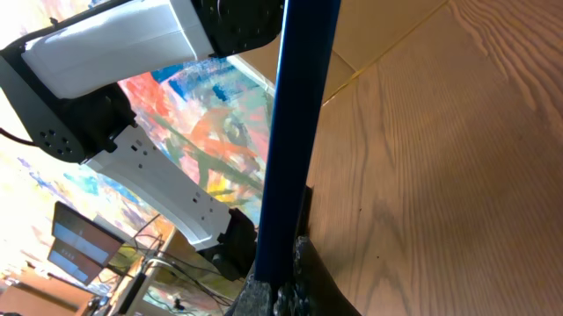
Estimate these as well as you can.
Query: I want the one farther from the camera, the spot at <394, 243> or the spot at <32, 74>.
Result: the spot at <394, 243>
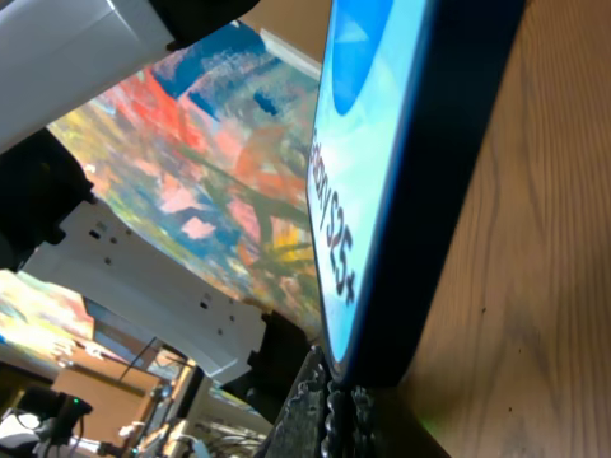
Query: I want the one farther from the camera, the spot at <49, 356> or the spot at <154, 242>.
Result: the spot at <49, 356>
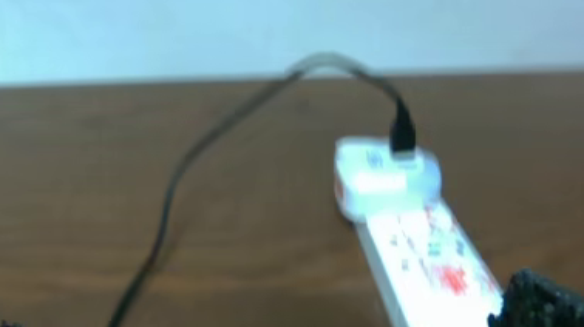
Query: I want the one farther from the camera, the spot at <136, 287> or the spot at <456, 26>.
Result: the spot at <456, 26>
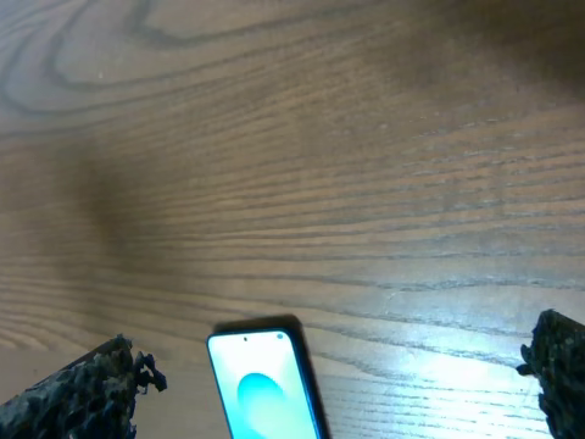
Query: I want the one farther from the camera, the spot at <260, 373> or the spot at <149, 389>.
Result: the spot at <149, 389>
